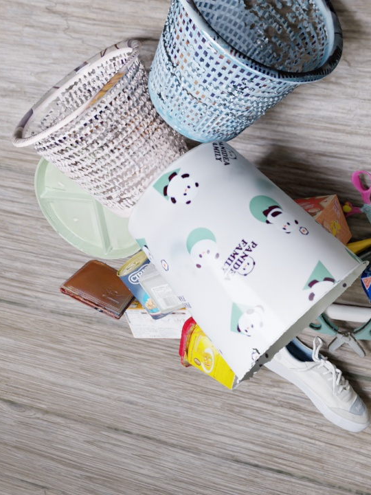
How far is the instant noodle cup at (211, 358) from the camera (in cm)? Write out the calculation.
Opposite edges: (183, 325), (232, 388)
True size ≈ 14.3 cm
Size in the image = √((232 - 183)² + (388 - 325)²) = 80 px
Focal length ≈ 630 px
Distance from the camera = focal length × true size / size in the image = 630 × 14.3 / 80 = 112.6 cm
